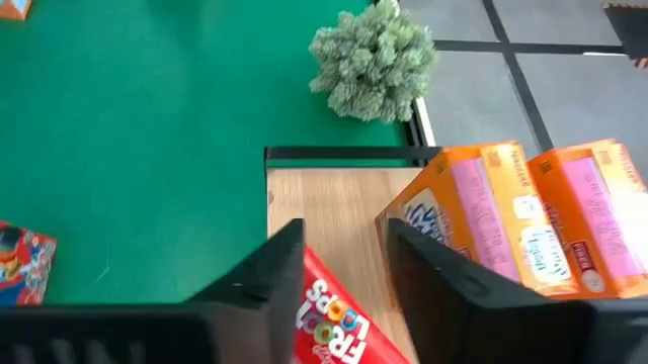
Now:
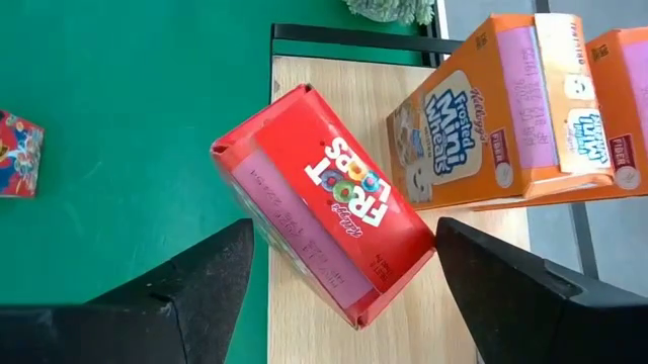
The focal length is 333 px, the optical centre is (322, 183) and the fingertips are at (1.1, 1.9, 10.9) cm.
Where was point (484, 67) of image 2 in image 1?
[445, 190]
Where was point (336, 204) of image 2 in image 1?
[317, 346]
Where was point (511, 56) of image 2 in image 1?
[465, 184]
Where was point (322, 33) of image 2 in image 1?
[310, 151]
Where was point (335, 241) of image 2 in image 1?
out of view
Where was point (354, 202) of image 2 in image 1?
[334, 342]
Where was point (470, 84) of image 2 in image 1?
[437, 202]
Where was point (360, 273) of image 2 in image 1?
out of view
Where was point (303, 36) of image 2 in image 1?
[293, 155]
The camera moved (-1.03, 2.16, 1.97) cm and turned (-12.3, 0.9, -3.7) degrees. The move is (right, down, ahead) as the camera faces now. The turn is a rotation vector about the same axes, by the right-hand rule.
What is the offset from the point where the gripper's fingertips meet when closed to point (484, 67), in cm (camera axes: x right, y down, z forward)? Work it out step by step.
Same point in image 1: (445, 190)
Lens distortion: small
With the camera's turn undone = (445, 190) rotated by (12.3, -0.9, 3.7) degrees = (443, 126)
Disparity in y = 126 - 67 = 59 px
Pixels from centre = 126 - 183 = -57 px
Depth = (focal length * move down - pixels from centre * move ahead) / disparity = (333 * 2.16 - (-57) * 1.97) / 59 = (719.28 - (-112.29)) / 59 = 831.57 / 59 = 14.1 cm
Right of the camera = (x - centre x) * depth / focal length = (484 - 322) * 14.1 / 333 = 6.9 cm
Down from the camera = (y - centre y) * depth / focal length = (67 - 183) * 14.1 / 333 = -4.9 cm
Offset = (right, down, depth) - fingertips = (6.9, -4.9, 14.1) - (1.1, 1.9, 10.9) = (5.8, -6.8, 3.2) cm
Between the fingers? no
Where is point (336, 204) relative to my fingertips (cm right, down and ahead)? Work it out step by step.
Same point in image 1: (317, 346)
Lens distortion: small
With the camera's turn undone = (317, 346) rotated by (12.3, -0.9, 3.7) degrees = (305, 264)
Disparity in y = 264 - 204 = 60 px
Pixels from centre = 264 - 183 = 81 px
Depth = (focal length * move down - pixels from centre * move ahead) / disparity = (333 * 2.16 - 81 * 1.97) / 60 = (719.28 - 159.57) / 60 = 559.71 / 60 = 9.3 cm
Right of the camera = (x - centre x) * depth / focal length = (336 - 322) * 9.3 / 333 = 0.4 cm
Down from the camera = (y - centre y) * depth / focal length = (204 - 183) * 9.3 / 333 = 0.6 cm
Offset = (right, down, depth) - fingertips = (0.4, 0.6, 9.3) - (1.1, 1.9, 10.9) = (-0.7, -1.3, -1.6) cm
Between the fingers? maybe
